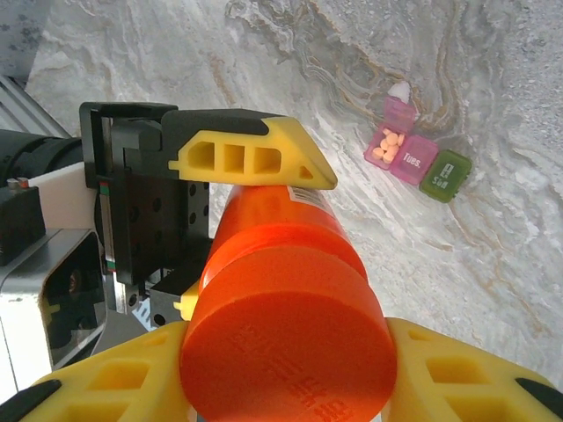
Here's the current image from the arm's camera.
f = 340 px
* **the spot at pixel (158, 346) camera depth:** 77 mm.
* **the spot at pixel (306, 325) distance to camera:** 67 mm.
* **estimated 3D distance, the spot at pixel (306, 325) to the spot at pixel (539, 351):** 327 mm.
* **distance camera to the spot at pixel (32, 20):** 574 mm.
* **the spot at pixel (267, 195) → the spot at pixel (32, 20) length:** 692 mm.
